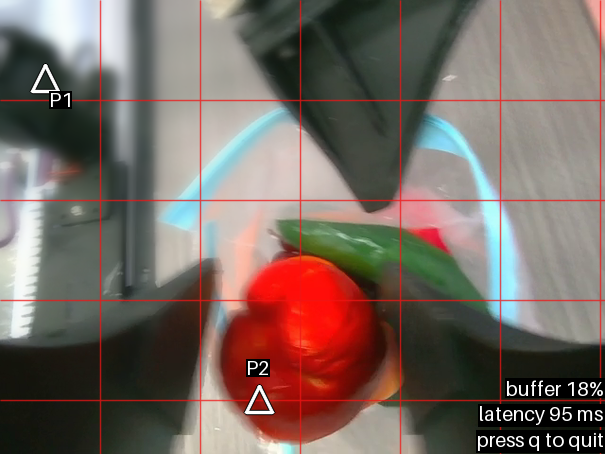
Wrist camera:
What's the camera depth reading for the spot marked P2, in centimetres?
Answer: approximately 12.1 centimeters
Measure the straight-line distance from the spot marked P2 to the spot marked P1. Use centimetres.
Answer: approximately 36.1 centimeters
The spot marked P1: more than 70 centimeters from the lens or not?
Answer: nope
